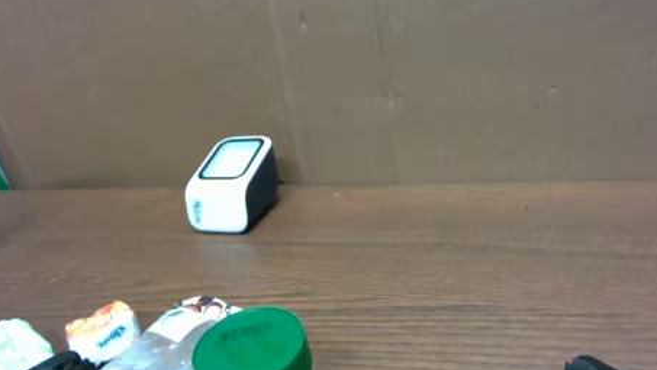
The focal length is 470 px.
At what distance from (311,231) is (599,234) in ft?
1.01

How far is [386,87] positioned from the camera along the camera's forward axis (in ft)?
1.99

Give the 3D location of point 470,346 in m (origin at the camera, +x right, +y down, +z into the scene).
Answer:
(0.107, 0.121, 0.346)

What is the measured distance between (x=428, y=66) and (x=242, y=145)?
260mm

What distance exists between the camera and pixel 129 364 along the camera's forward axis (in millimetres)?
334

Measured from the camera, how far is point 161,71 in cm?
72.0

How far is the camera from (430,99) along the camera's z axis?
0.59 meters

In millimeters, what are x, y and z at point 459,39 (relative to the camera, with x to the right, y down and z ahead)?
(153, -169, 552)

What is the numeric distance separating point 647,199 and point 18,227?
86.5cm

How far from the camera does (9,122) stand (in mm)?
892

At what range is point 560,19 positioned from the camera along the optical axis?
0.51m

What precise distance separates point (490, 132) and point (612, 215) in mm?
169

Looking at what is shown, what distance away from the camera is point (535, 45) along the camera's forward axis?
1.724ft

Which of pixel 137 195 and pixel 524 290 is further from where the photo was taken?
pixel 137 195

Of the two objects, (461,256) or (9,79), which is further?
(9,79)

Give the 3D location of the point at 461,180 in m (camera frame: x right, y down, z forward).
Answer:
(0.177, -0.005, 0.620)

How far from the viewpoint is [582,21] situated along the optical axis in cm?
50.1

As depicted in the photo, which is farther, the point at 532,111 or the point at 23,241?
the point at 23,241

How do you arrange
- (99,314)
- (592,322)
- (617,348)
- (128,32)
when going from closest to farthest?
(617,348), (592,322), (99,314), (128,32)

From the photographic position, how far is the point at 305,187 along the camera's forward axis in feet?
2.27

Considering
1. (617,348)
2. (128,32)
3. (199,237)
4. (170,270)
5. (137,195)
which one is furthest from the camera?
(137,195)

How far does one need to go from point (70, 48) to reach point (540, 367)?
2.618 feet

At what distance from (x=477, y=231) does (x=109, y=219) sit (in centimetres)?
52.9
